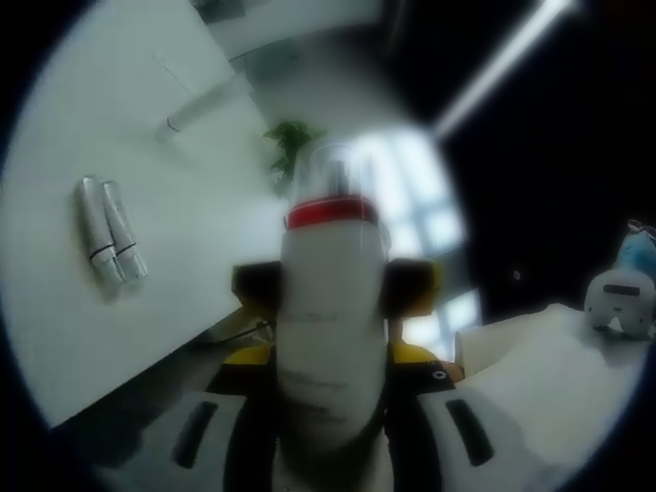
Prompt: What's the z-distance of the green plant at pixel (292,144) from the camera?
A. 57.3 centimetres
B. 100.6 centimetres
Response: B.

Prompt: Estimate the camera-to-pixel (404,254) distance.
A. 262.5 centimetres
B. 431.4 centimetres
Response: A.

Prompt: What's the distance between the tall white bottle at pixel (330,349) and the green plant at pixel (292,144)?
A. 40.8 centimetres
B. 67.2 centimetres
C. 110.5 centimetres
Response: C.

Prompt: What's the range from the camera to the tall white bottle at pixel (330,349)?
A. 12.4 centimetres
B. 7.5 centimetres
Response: B.

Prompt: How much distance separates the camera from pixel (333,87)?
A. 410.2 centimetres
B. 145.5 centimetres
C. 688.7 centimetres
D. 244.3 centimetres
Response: D.

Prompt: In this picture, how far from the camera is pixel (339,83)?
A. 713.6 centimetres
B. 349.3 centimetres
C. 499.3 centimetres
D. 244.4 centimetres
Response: D.

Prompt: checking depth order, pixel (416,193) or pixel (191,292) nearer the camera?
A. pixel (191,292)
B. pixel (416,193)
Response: A.

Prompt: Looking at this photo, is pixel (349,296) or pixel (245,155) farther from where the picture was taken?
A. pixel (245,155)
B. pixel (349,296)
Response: A.

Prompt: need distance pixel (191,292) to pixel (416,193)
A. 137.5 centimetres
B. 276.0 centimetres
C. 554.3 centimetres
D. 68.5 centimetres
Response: B.

